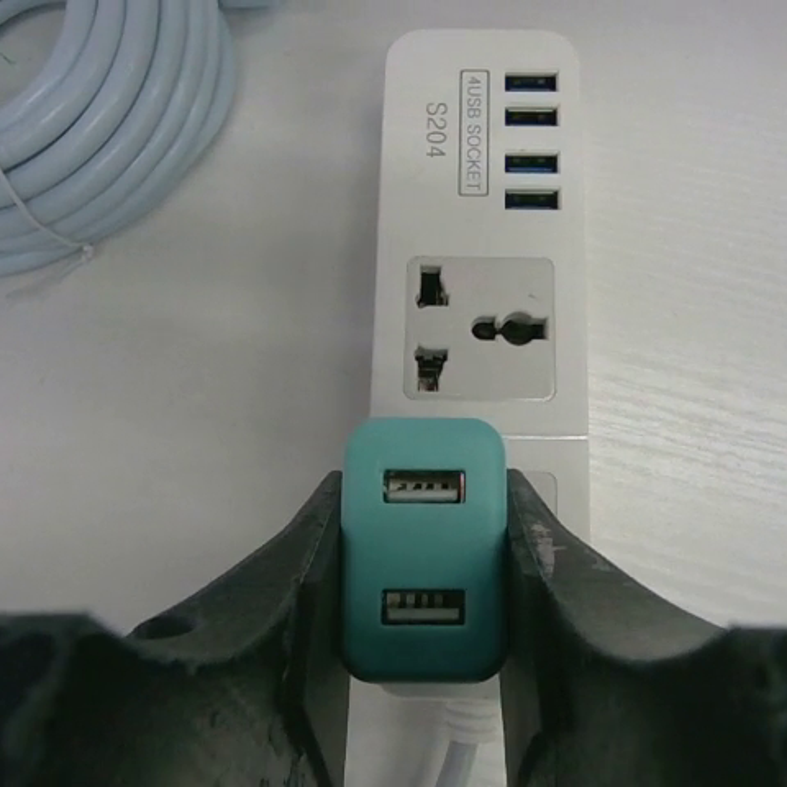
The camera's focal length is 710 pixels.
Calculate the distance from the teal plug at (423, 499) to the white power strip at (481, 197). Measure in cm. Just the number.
8.8
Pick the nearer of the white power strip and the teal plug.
teal plug
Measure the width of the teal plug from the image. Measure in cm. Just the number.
2.4
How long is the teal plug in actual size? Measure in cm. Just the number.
3.9
